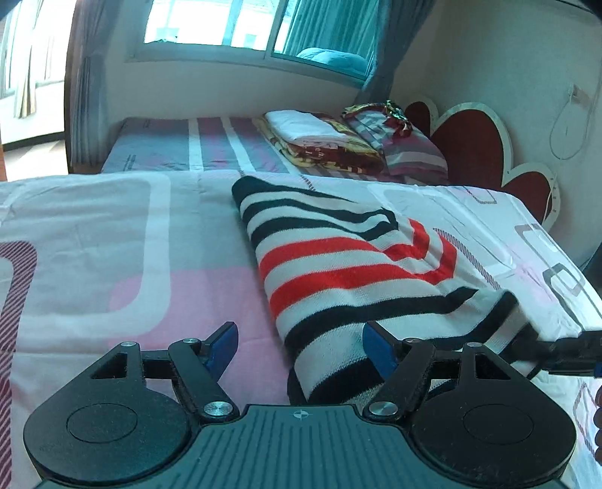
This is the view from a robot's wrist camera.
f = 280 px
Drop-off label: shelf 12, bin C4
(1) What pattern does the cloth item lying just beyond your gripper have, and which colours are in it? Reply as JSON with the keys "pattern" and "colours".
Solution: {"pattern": "stripes", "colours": ["black", "white", "red"]}
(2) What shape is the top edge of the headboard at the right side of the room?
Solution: Its top edge is scalloped, made of rounded, curving lobes.
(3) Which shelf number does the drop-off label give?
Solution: Shelf 12
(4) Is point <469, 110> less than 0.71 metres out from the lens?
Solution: no
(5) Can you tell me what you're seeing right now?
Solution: I see a bedroom with a piece of clothing lying folded on a bed in front of my gripper, with another bed, pillows, and a curtained window behind it.
